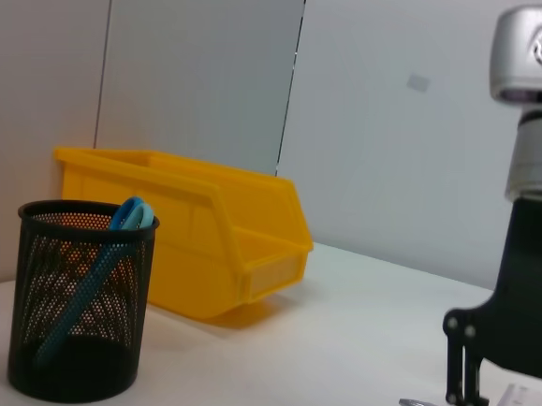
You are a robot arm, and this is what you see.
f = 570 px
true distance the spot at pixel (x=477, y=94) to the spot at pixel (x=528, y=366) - 56.9 cm.
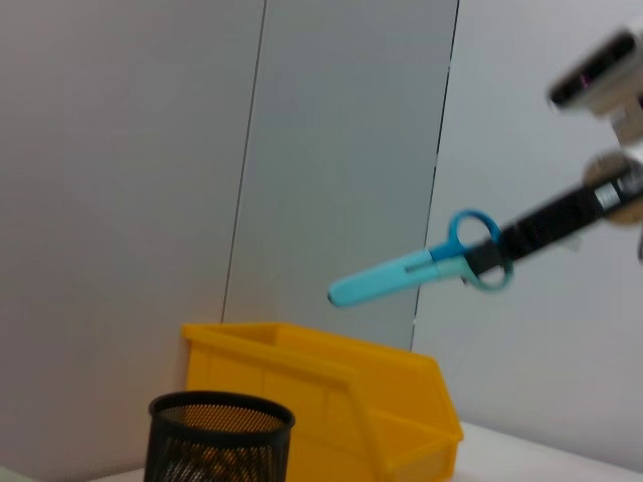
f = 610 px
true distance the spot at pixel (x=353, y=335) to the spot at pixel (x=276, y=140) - 27.5 cm.
